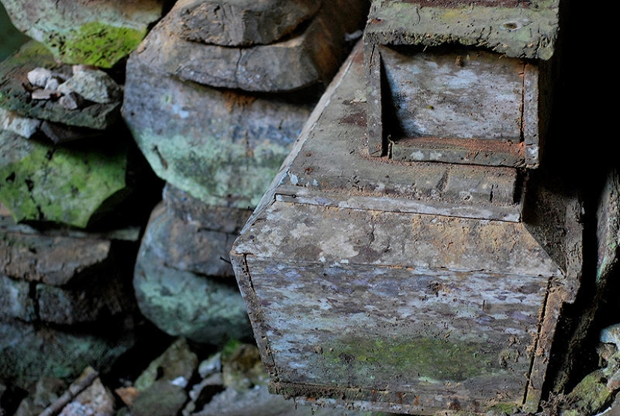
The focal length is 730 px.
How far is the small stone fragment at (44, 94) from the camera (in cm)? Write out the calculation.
Endpoints: (31, 93), (60, 96)
True span ≈ 10.7 cm
Apparent span = sqrt((60 - 31)^2 + (96 - 93)^2) = 29 px
Distance from the camera = focal length * true span / apparent span = 730 * 10.7 / 29 = 269.3 cm
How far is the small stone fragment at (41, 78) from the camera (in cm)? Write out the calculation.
Endpoints: (26, 76), (52, 76)
True span ≈ 9.6 cm
Apparent span = 52 - 26 = 26 px
Distance from the camera = focal length * true span / apparent span = 730 * 9.6 / 26 = 269.5 cm
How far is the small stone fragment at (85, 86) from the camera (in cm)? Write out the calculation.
Endpoints: (66, 79), (120, 96)
True span ≈ 21.0 cm
Apparent span = sqrt((120 - 66)^2 + (96 - 79)^2) = 57 px
Distance from the camera = focal length * true span / apparent span = 730 * 21.0 / 57 = 268.9 cm
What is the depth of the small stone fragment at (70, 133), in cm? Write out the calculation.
Endpoints: (40, 125), (100, 135)
True span ≈ 22.3 cm
Apparent span = sqrt((100 - 40)^2 + (135 - 125)^2) = 61 px
Distance from the camera = focal length * true span / apparent span = 730 * 22.3 / 61 = 266.9 cm
